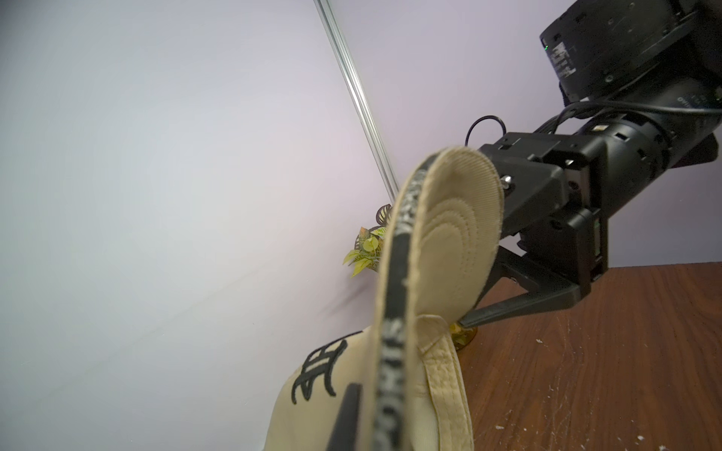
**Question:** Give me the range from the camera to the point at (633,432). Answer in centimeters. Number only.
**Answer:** 26.9

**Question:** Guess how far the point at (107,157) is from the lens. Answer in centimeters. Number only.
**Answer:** 37.2

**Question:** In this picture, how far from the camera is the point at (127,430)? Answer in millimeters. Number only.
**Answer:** 367

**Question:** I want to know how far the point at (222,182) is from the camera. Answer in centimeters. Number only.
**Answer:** 47.3

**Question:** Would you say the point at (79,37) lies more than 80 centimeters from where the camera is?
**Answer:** no

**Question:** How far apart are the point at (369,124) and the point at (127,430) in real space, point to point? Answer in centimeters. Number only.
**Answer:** 76.3

